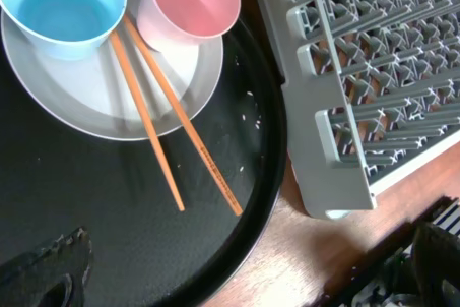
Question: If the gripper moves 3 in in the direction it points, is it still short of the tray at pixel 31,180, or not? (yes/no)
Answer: yes

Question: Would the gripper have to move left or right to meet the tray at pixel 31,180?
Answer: left

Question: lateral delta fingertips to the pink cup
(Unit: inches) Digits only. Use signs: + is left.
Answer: 2.5

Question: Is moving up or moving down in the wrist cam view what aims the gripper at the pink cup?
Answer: up

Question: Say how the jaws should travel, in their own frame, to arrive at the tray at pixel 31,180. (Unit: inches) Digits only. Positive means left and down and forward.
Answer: [7.1, 3.3, 5.8]

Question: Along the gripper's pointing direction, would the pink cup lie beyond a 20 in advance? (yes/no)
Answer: no

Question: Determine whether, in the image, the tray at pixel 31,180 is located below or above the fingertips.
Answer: above

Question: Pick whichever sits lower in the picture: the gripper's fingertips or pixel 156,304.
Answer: pixel 156,304

